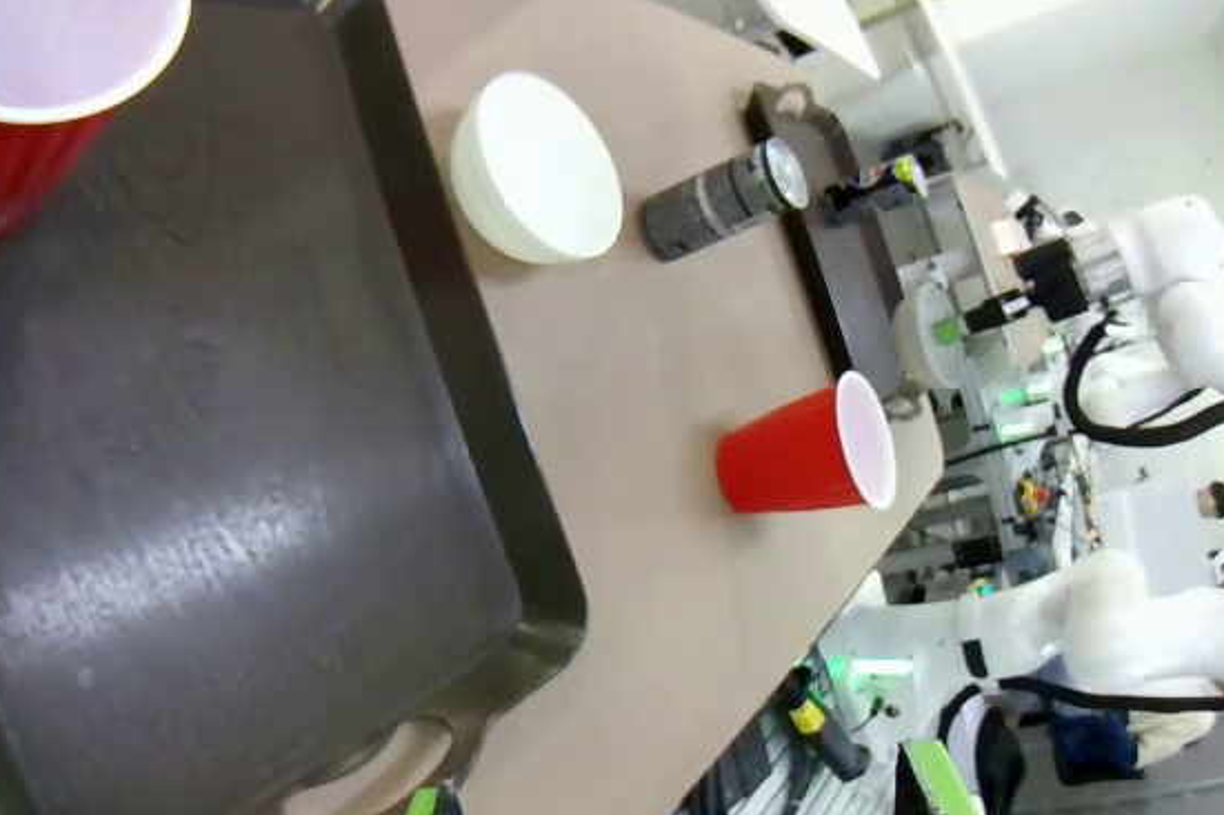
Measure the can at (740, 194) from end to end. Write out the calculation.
True size ≈ 12.4 cm
Edges: (645, 241), (801, 165)
Apparent size = √((801 − 645)² + (241 − 165)²) = 174 px
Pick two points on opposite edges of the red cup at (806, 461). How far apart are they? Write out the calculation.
True size ≈ 7.6 cm
Edges: (805, 399), (807, 510)
Apparent size = √((807 − 805)² + (510 − 399)²) = 111 px
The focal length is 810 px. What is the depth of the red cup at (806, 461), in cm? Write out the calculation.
Distance = focal length × true size ÷ apparent size = 810 × 7.6 ÷ 111 = 55.5 cm
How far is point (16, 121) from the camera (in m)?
0.138
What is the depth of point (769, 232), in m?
0.764
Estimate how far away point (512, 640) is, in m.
0.383
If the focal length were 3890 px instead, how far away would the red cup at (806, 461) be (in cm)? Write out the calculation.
Distance = focal length × true size ÷ apparent size = 3890 × 7.6 ÷ 111 = 266.3 cm
